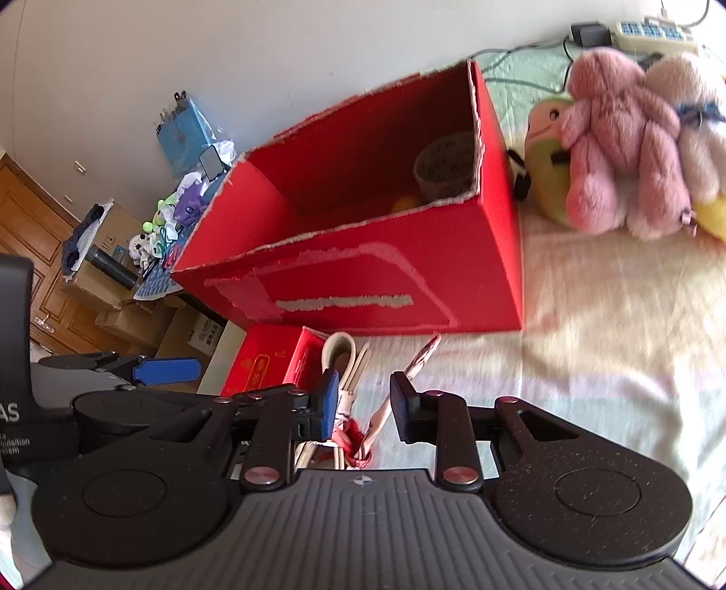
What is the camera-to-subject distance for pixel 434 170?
0.263 m

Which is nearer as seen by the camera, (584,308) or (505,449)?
(505,449)

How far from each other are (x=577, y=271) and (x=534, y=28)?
0.510 meters

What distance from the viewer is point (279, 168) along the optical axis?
33.8cm

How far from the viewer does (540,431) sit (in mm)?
72

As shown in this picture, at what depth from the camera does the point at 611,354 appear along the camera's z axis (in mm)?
152

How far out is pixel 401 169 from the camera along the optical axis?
31.6cm

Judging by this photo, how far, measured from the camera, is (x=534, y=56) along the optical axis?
36.3 centimetres

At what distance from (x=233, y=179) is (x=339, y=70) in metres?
0.512

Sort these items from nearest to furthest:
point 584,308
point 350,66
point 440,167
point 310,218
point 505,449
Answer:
1. point 505,449
2. point 584,308
3. point 440,167
4. point 310,218
5. point 350,66

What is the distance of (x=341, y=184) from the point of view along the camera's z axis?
34.7cm

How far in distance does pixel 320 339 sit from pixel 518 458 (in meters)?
0.189

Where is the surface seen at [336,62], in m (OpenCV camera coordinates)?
(-0.059, -0.510, 0.623)

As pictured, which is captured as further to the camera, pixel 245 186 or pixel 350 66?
pixel 350 66

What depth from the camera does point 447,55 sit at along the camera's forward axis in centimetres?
51.4

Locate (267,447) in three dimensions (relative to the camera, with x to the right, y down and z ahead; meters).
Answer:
(-0.020, 0.033, 0.065)

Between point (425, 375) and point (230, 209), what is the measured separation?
241mm

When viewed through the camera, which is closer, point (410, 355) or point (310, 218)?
point (410, 355)

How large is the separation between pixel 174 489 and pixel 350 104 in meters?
0.303

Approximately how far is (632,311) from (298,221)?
34.2cm

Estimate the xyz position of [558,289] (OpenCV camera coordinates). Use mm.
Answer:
(125, -2, 191)

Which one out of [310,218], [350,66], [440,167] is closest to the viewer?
[440,167]

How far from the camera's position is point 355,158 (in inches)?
12.43
